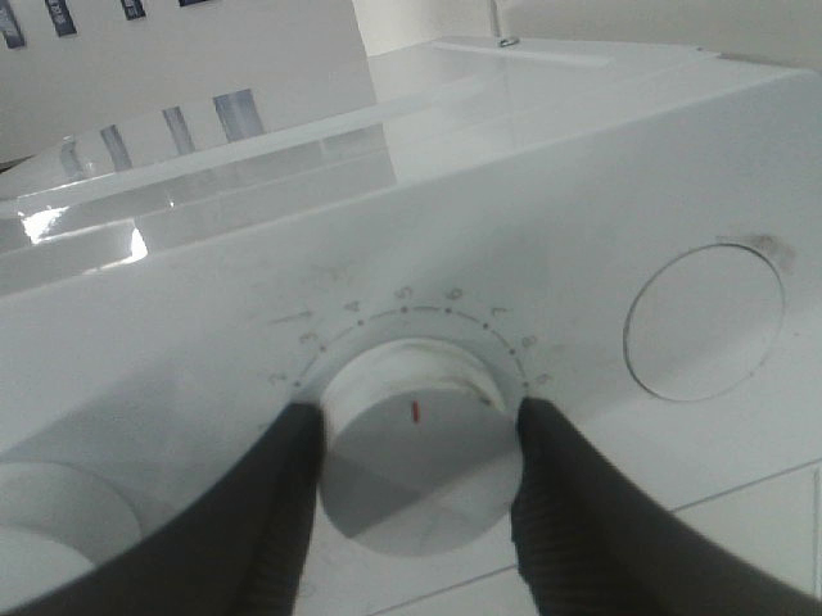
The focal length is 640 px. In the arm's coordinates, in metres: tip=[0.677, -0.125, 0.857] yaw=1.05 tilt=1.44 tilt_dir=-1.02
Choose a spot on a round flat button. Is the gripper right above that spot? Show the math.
Round flat button: at (705, 322)
Where the gripper would land: (411, 450)
Gap right in the image ≈ -0.008 m (measured parallel to the ground, though from here the point appears right of the landing spot)
Gap up in the image ≈ -0.006 m (measured parallel to the ground, though from here the point appears above the landing spot)
Image right, in the arm's axes = (cos(yaw), sin(yaw)) = (cos(1.05), sin(1.05)) = (0.498, 0.867)
Image up, in the arm's axes = (-sin(yaw), cos(yaw)) = (-0.867, 0.498)
Move = gap right · image right + gap up · image up = -0.008 · (0.498, 0.867) + (-0.006) · (-0.867, 0.498) = (0.001, -0.010) m
Target = tip + move = (0.677, -0.125) + (0.001, -0.010) = (0.678, -0.135) m
Length of the move = √(0.001² + (-0.010)²) = 0.010 m
Lined up (within 0.02 m)? 0.010 < 0.02, so yes
